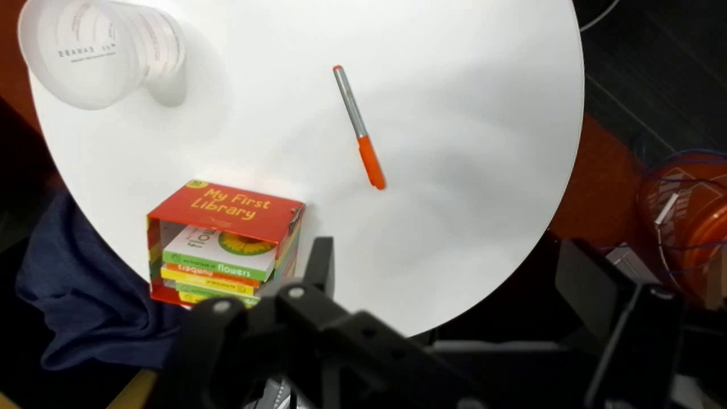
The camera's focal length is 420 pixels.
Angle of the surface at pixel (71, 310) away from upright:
81 degrees
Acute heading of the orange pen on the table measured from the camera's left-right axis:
71 degrees
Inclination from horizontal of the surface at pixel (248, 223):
89 degrees
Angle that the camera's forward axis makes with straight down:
27 degrees
